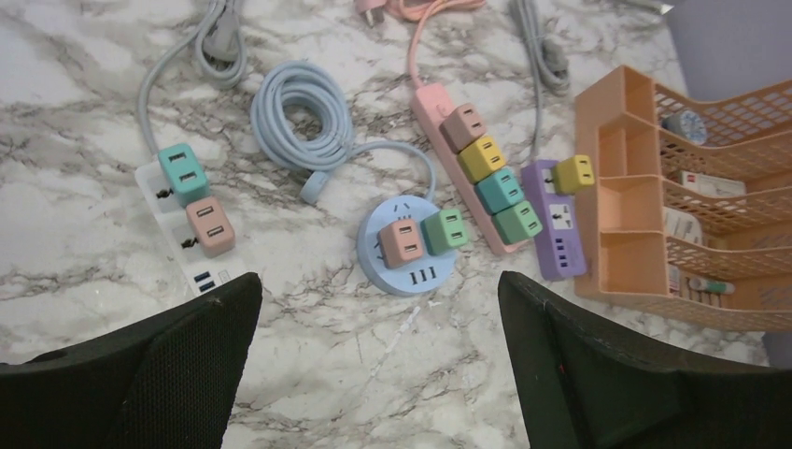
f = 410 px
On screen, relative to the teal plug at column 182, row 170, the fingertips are lower.
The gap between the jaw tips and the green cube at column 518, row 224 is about 13.2 in.
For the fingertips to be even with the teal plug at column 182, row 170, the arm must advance 6.4 in.
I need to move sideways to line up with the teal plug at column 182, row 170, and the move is 6.5 in to the left.
